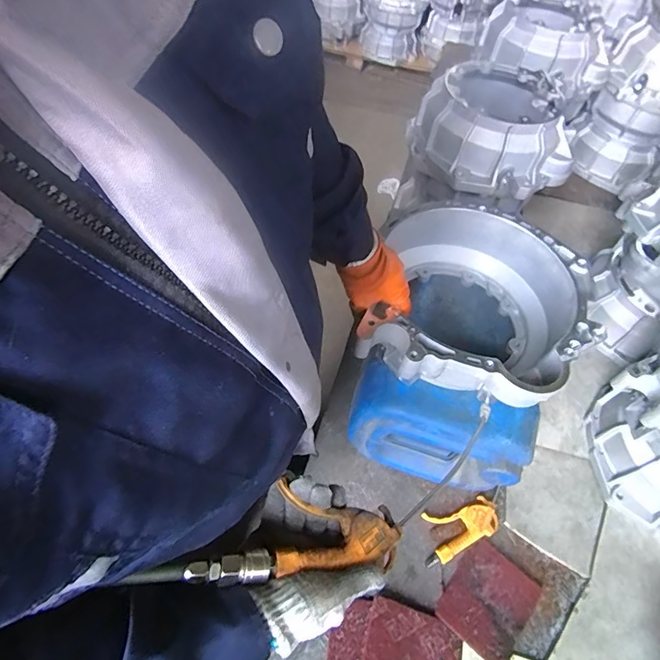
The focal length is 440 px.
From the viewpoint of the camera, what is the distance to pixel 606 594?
74.4 cm

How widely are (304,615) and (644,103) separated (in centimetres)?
145.1

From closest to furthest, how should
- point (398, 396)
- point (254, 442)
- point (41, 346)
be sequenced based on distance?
point (41, 346) < point (254, 442) < point (398, 396)

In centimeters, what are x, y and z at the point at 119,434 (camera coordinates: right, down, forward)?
(-8.0, 4.0, 16.7)

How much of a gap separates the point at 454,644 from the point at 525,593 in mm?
150

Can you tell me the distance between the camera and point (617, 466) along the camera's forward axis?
83.0 centimetres

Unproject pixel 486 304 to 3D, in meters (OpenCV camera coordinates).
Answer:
(0.279, -0.046, 0.784)

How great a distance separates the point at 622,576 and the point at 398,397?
52.4 cm

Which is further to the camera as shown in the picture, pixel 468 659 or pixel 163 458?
pixel 468 659

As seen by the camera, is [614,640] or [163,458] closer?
[163,458]

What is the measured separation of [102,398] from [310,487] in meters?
0.27

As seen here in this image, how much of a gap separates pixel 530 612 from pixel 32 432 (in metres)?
0.85

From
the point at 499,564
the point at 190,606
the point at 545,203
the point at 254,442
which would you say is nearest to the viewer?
the point at 254,442

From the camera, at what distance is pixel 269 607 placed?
1.062ft

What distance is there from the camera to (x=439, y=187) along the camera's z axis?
3.268ft

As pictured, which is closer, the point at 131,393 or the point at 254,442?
the point at 131,393

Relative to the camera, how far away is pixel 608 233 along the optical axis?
1248 millimetres

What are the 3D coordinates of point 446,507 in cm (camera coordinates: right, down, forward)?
(21.6, 32.7, 81.5)

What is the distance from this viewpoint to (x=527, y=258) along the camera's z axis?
736mm

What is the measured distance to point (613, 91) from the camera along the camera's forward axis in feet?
4.00

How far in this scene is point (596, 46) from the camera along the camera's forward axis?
1127mm

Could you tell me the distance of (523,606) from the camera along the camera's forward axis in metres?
0.73

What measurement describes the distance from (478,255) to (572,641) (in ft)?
2.13
